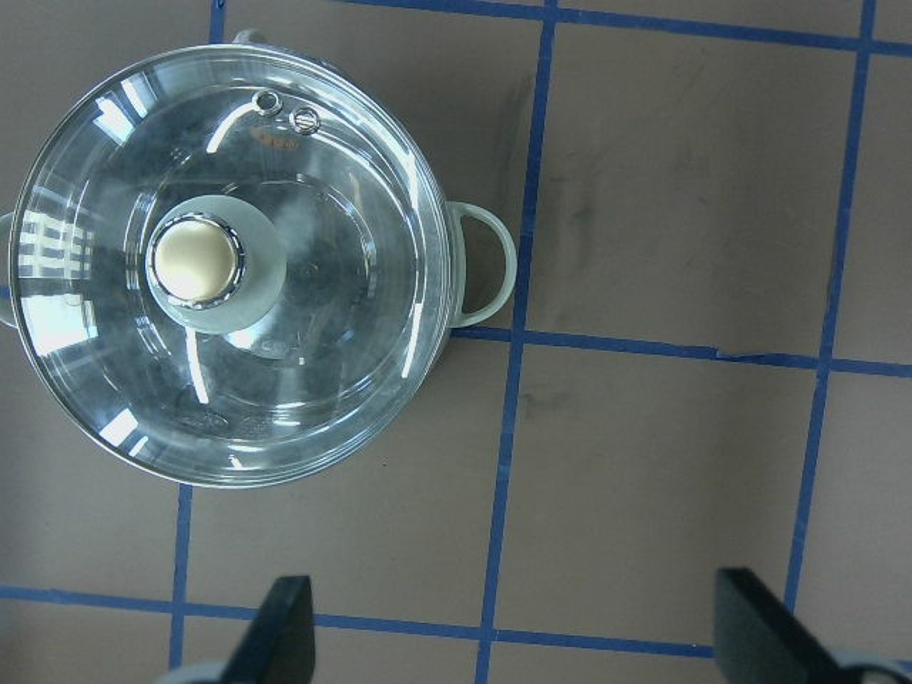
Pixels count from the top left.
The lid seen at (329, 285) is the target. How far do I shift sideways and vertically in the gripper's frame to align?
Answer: Left: 9.3cm / up: 7.0cm.
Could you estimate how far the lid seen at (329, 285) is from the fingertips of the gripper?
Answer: 28.2cm.
